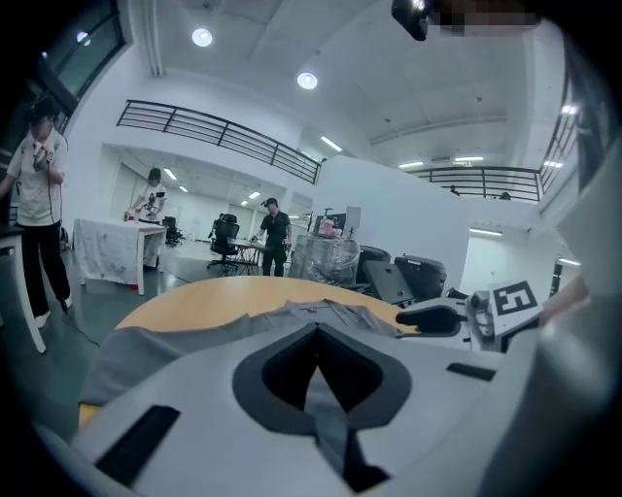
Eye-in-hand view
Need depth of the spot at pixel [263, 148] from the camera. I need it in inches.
About 139.6 in.
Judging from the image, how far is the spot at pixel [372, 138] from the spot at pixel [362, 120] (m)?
Approximately 1.113 m.
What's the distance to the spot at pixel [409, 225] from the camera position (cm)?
Depth: 215.9 cm.
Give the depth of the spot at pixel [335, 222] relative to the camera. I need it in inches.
121.5 in, roughly.
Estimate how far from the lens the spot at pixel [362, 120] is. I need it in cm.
Somewhere near 450.0 cm.
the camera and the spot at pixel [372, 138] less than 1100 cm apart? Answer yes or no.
Yes
